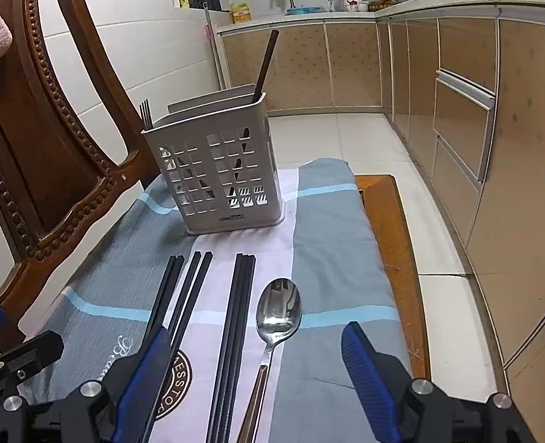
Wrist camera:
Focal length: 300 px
Relative to the surface at (55, 325), the surface at (445, 163) is further back by 65.2 cm.
Looking through the camera, the table at (404, 247) is about 31.3 cm away.
The surface at (201, 160) appears at a camera distance of 33.7 cm.
Between the surface at (406, 239) and the surface at (465, 406), the more distant from the lens is the surface at (406, 239).
